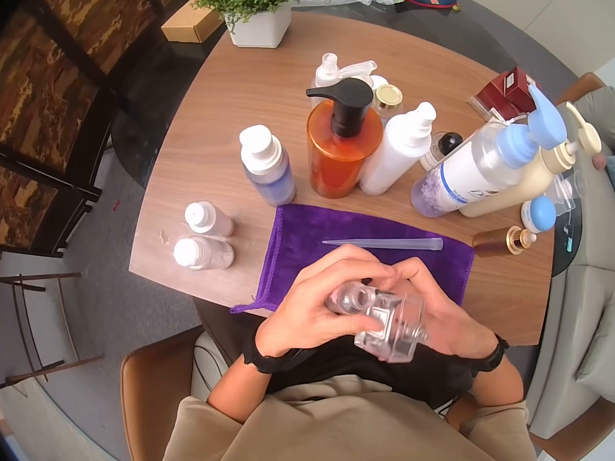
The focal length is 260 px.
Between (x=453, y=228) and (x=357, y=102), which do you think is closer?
(x=357, y=102)

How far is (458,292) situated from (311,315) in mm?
224

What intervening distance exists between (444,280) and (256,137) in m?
0.300

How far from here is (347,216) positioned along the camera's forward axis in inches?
13.03

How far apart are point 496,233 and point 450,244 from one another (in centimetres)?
9.1

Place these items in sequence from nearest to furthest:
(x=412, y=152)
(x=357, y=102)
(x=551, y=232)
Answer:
1. (x=357, y=102)
2. (x=412, y=152)
3. (x=551, y=232)

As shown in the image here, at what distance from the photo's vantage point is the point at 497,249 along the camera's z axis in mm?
324

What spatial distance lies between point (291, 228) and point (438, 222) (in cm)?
20.6

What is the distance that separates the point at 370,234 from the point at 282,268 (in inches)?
4.80

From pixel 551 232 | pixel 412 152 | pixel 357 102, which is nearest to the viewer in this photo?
pixel 357 102

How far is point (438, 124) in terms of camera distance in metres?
0.351

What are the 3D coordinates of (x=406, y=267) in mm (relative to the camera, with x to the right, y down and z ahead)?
(95, 36, 234)

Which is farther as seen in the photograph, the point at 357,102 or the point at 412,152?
the point at 412,152

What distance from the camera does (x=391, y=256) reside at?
1.082ft

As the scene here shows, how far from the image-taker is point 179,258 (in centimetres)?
22.7

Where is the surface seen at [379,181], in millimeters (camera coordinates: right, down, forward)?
(86, -59, 299)

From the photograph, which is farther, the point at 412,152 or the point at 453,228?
the point at 453,228

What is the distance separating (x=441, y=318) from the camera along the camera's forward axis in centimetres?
22.2

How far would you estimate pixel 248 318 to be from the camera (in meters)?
0.384

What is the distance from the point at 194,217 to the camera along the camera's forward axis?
0.242 m

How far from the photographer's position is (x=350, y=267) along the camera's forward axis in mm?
220

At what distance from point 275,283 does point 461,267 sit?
26.1 cm

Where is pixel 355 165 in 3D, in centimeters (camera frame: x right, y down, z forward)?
(5.5, -7.6, 29.1)
